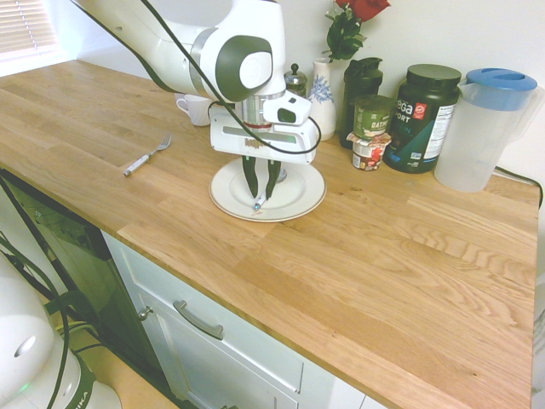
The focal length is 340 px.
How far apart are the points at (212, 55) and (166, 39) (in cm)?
8.7
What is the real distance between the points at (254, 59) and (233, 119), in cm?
16.4
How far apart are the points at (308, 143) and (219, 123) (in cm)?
16.9
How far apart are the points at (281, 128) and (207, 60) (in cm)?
17.7
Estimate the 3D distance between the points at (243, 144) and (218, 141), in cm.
5.2
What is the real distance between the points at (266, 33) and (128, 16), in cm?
18.0
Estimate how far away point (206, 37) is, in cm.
43.1
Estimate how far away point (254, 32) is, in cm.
45.1
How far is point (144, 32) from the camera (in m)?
0.43
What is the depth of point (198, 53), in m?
0.43
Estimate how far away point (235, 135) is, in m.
0.61
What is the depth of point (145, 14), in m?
0.43
